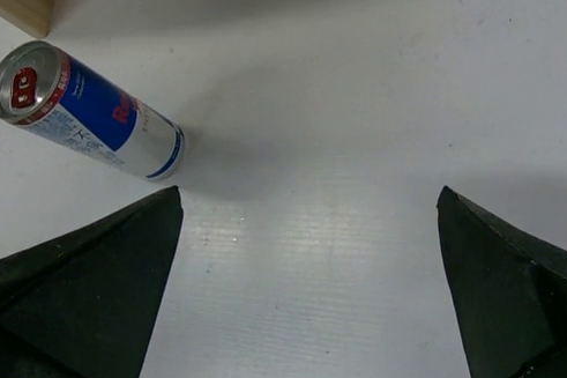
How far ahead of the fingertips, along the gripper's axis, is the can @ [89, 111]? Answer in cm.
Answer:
11.1cm.
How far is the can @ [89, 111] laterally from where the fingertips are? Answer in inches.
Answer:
Left: 5.5in.
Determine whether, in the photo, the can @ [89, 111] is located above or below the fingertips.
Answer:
Above.
